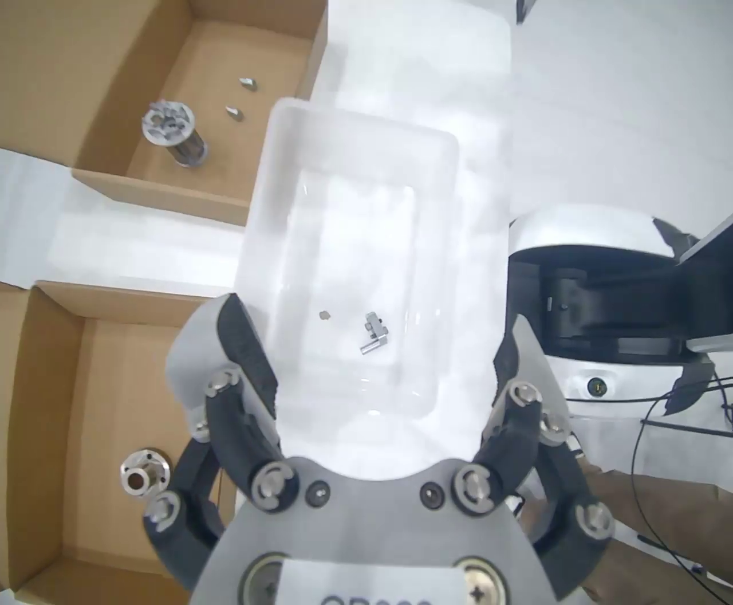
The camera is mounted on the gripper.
point (97, 404) depth (from camera): 0.30 meters
point (481, 81) observed depth: 0.42 meters
depth order point (393, 32) vs point (519, 307) - farther: Point (519, 307)
distance camera to point (409, 307): 0.36 meters
point (602, 71) depth beyond point (462, 505): 1.27 meters
